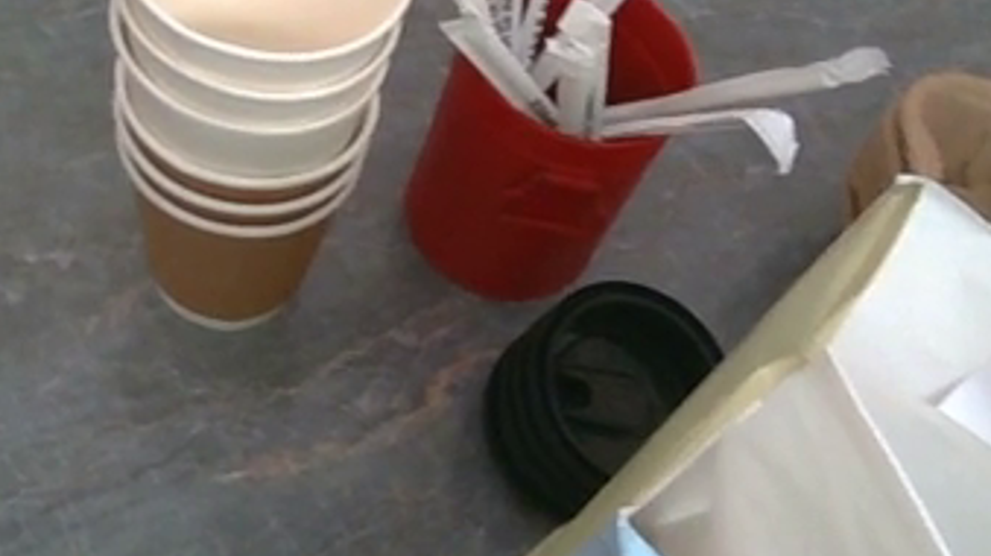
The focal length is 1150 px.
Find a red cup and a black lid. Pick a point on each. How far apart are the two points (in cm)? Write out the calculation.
Red cup: at (513, 203), depth ≈ 45.0 cm
Black lid: at (597, 376), depth ≈ 45.5 cm
Offset in the image plane ≈ 7.5 cm
Depth offset = 45.5 - 45.0 = 0.5 cm
Distance = sqrt(offset in the image plane^2 + depth offset^2) = sqrt(7.5^2 + 0.5^2) = 7.5 cm
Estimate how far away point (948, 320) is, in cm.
25.0
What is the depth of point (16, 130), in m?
0.496
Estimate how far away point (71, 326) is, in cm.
45.9
